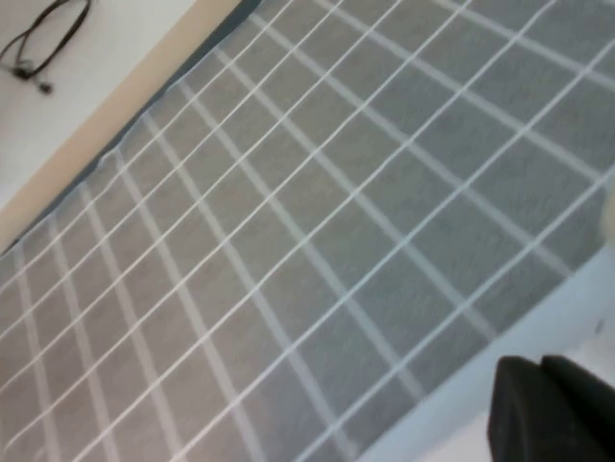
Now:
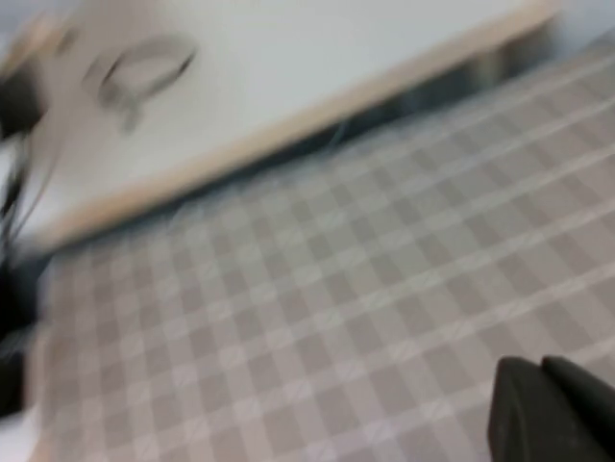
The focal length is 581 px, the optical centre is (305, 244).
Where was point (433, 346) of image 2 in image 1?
[377, 181]
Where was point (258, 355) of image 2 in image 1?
[202, 274]
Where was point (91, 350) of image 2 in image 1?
[37, 345]
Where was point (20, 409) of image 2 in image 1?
out of view
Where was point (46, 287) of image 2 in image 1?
out of view
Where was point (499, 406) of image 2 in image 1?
on the gripper
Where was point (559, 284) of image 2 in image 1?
[492, 59]
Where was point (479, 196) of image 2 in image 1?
[383, 19]
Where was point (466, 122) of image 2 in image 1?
out of view
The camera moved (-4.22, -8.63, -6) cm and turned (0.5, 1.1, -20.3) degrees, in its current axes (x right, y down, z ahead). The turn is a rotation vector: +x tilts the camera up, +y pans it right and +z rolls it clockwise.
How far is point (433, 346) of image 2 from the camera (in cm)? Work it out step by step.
In image 1: (377, 181)
Lens distortion: small
Without the rotation = (377, 181) rotated by (-0.5, -1.1, 20.3) degrees = (382, 213)
Disparity in y = 213 - 346 = -133 px
Pixels from centre = 213 - 244 = -31 px
Depth = (focal length * move down - pixels from centre * move ahead) / disparity = (581 * (-8.63) - (-31) * (-6)) / (-133) = (-5014.03 - 186) / (-133) = -5200.03 / (-133) = 39.1 cm
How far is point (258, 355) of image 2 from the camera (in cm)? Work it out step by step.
In image 1: (202, 274)
Lens distortion: small
Without the rotation = (202, 274) rotated by (-0.5, -1.1, 20.3) degrees = (186, 239)
Disparity in y = 239 - 355 = -116 px
Pixels from centre = 239 - 244 = -5 px
Depth = (focal length * move down - pixels from centre * move ahead) / disparity = (581 * (-8.63) - (-5) * (-6)) / (-116) = (-5014.03 - 30) / (-116) = -5044.03 / (-116) = 43.5 cm
